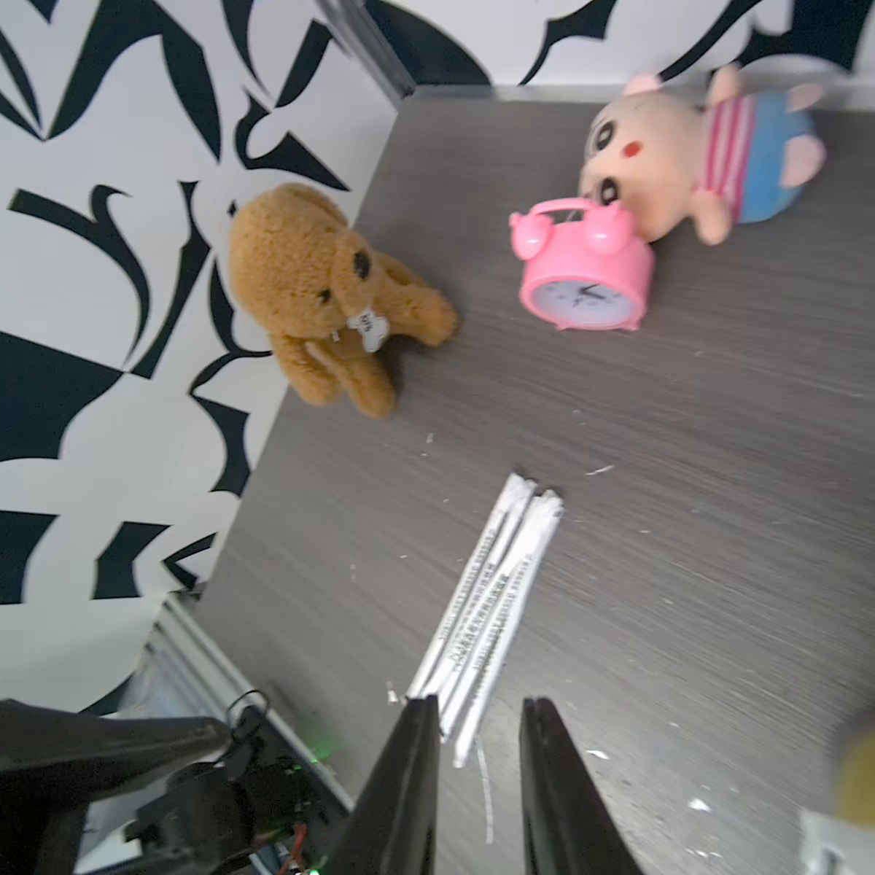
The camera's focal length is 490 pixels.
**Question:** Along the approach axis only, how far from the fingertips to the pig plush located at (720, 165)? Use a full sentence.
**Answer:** Along the tool axis, the pig plush located at (720, 165) sits beyond the tool tip by 344 mm.

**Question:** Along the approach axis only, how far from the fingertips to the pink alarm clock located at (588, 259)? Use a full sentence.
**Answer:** Along the tool axis, the pink alarm clock located at (588, 259) sits beyond the tool tip by 316 mm.

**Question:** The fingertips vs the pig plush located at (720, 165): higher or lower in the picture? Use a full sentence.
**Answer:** In the picture, the fingertips appear lower than the pig plush located at (720, 165).

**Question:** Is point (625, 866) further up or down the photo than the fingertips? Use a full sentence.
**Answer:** Point (625, 866) is further down in the photo.

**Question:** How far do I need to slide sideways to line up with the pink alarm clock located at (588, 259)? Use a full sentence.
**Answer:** The lateral shift required before the jaws line up with the pink alarm clock located at (588, 259) is 71 mm right.

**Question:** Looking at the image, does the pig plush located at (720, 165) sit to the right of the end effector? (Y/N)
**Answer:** Y

